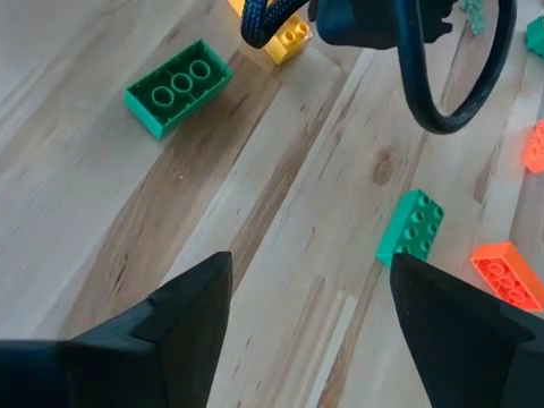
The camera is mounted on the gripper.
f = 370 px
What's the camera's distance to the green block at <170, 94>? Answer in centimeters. 22.8
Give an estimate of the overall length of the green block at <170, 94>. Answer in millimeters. 67
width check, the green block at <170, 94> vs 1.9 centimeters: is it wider yes
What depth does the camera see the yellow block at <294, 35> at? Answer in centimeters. 27.5
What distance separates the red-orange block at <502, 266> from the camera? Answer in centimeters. 31.3
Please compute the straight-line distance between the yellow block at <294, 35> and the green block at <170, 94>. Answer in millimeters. 108
